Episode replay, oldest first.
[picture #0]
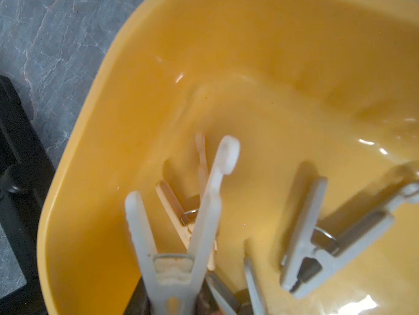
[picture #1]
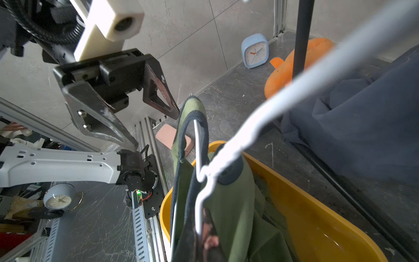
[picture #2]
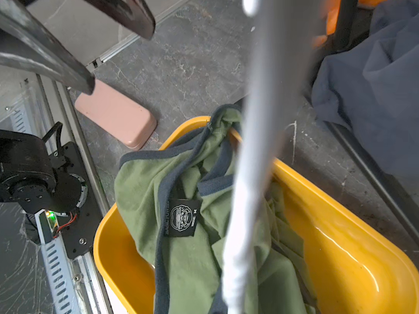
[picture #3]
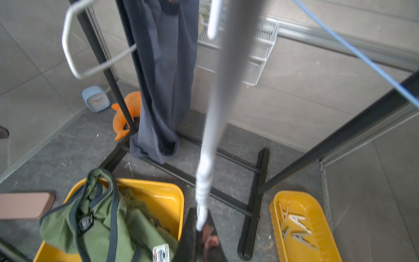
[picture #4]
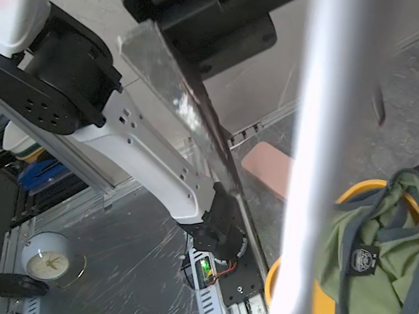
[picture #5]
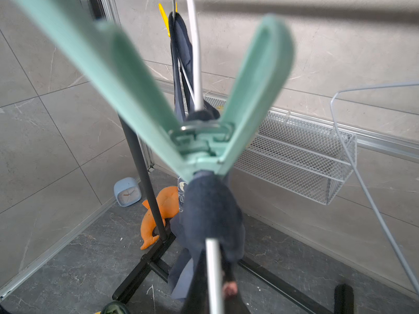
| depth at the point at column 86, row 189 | 72.7 cm. |
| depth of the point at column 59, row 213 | 66.8 cm. |
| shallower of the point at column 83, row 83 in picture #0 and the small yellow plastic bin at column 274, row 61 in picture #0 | The small yellow plastic bin at column 274, row 61 in picture #0. |
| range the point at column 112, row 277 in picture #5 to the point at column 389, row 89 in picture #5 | 83.7 cm. |
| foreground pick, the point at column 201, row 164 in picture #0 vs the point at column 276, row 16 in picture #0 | The point at column 276, row 16 in picture #0. |
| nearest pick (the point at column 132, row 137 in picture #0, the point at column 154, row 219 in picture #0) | The point at column 132, row 137 in picture #0. |
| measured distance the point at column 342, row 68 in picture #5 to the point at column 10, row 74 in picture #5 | 78.1 cm. |
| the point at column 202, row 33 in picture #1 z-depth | 56.4 cm. |
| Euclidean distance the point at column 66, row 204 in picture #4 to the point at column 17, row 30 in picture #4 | 66.2 cm. |
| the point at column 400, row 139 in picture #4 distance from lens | 61.7 cm. |
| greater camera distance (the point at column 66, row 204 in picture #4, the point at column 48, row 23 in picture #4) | The point at column 66, row 204 in picture #4. |
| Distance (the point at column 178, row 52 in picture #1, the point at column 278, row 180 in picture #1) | 53.1 cm. |
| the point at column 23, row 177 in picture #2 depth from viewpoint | 35.3 cm. |
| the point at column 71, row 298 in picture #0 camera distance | 9.2 cm. |
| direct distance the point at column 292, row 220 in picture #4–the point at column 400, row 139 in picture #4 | 63.5 cm. |
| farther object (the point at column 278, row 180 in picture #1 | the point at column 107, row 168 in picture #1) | The point at column 107, row 168 in picture #1. |
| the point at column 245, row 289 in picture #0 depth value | 12.7 cm. |
